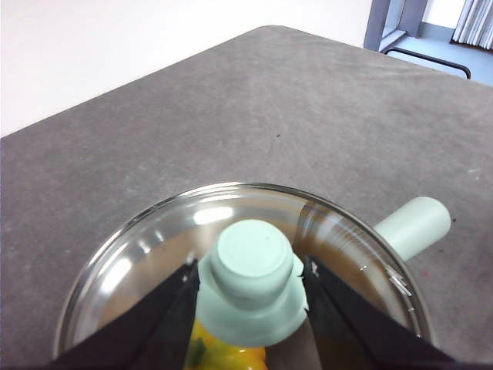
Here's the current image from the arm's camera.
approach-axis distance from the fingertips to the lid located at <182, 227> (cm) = 8
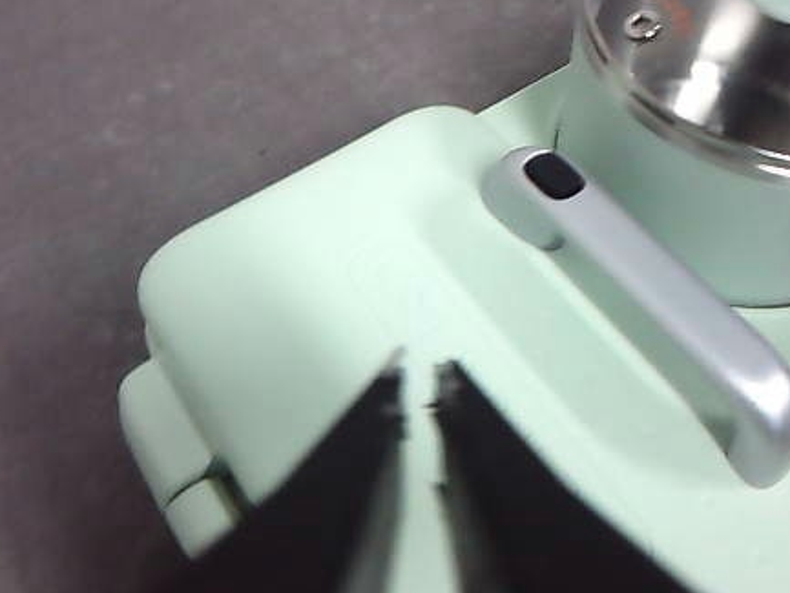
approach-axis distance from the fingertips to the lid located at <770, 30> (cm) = 21
